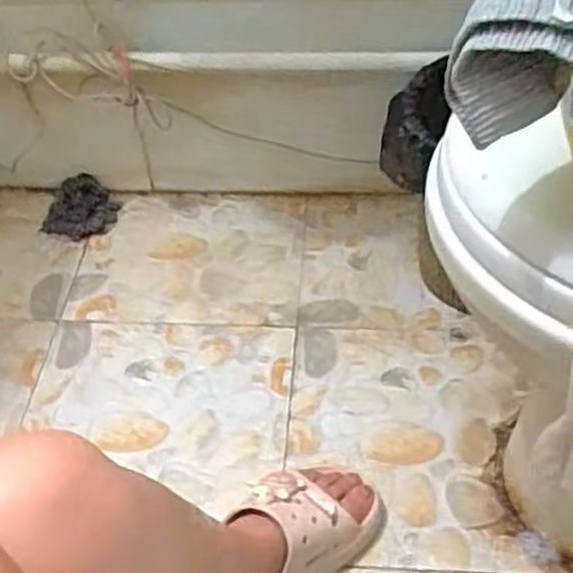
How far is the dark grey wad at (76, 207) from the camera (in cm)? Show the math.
Endpoints: (97, 178), (71, 240)
True span: about 9.7 cm
Apparent span = sqrt((97 - 71)^2 + (240 - 178)^2) = 67 px
Focal length: about 770 px
Distance from the camera = focal length * true span / apparent span = 770 * 9.7 / 67 = 111.5 cm
